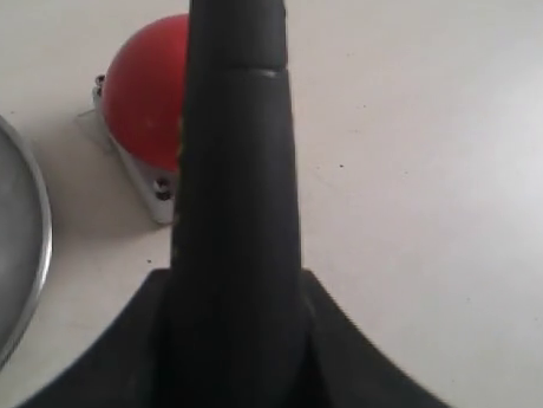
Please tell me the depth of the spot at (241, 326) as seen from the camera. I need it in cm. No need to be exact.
Approx. 8 centimeters.
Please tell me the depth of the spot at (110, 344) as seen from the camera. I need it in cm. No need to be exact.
Approx. 8 centimeters.
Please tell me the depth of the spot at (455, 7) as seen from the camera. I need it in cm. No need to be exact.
Approx. 40 centimeters.
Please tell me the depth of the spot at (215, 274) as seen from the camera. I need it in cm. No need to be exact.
Approx. 8 centimeters.
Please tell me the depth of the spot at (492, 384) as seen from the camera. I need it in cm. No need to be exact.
Approx. 29 centimeters.
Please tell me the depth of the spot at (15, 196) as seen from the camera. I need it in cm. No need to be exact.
Approx. 28 centimeters.
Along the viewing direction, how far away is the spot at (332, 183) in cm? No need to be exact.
Approx. 32 centimeters.
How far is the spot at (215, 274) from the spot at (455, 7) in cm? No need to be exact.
Approx. 38 centimeters.
